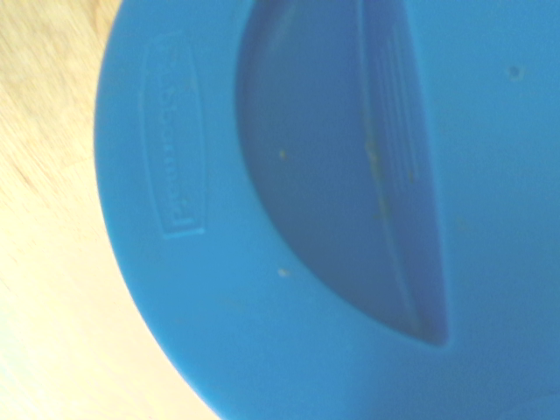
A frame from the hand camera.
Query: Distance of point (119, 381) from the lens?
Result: 422 millimetres.
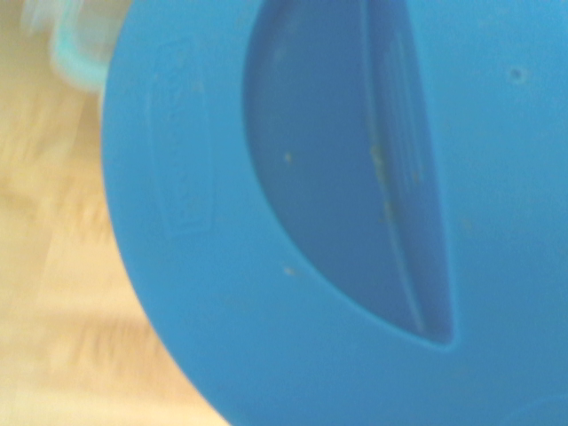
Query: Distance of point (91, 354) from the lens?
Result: 369 millimetres.
